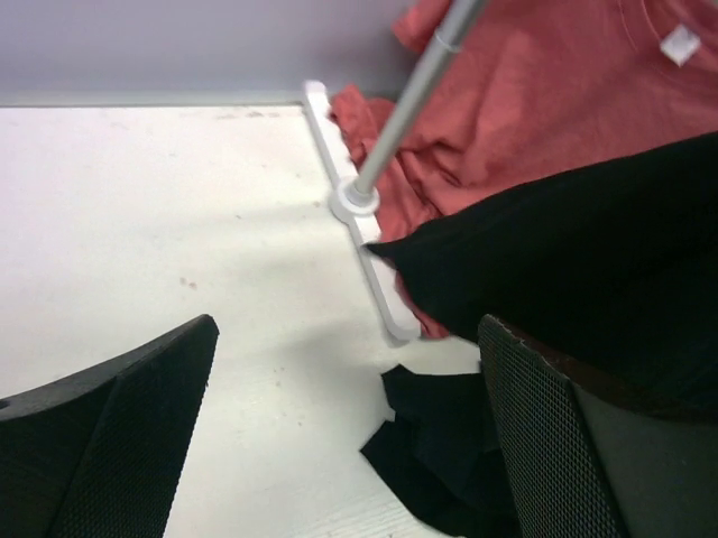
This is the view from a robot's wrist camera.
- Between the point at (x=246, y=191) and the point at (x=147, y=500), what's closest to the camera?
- The point at (x=147, y=500).
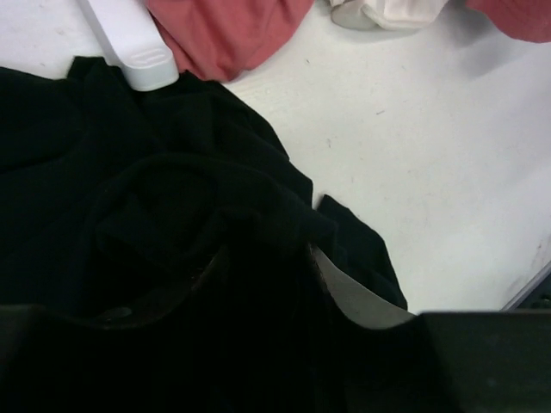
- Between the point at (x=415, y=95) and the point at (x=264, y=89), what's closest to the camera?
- The point at (x=264, y=89).
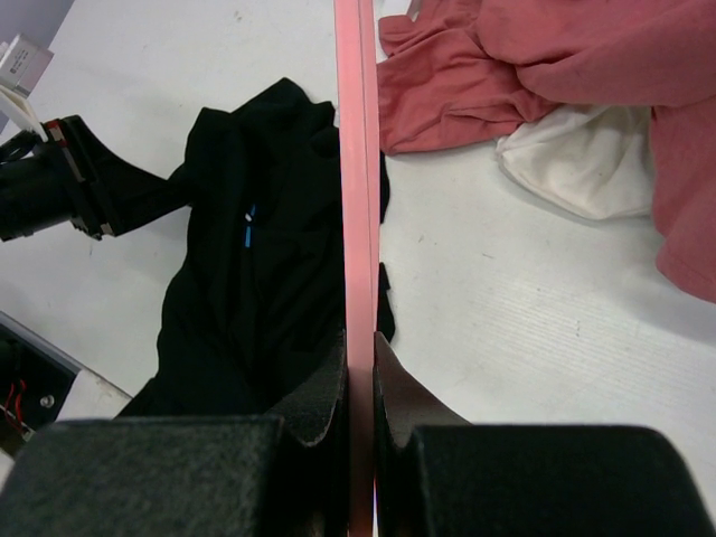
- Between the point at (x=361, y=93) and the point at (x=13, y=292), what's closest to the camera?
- The point at (x=361, y=93).
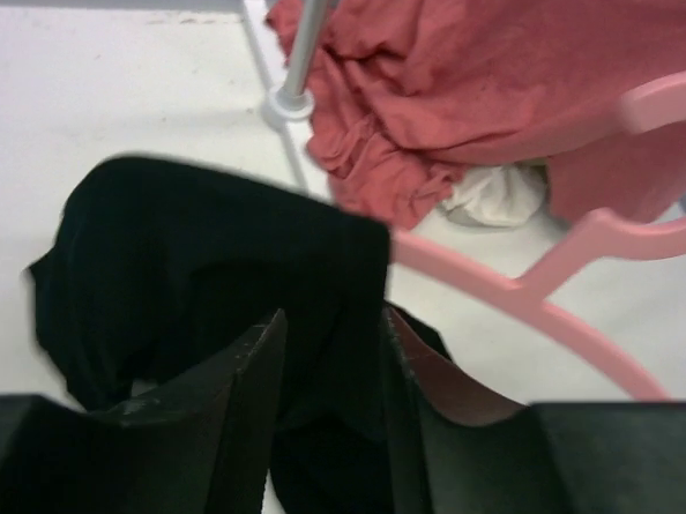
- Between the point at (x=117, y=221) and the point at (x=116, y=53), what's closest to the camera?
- The point at (x=117, y=221).
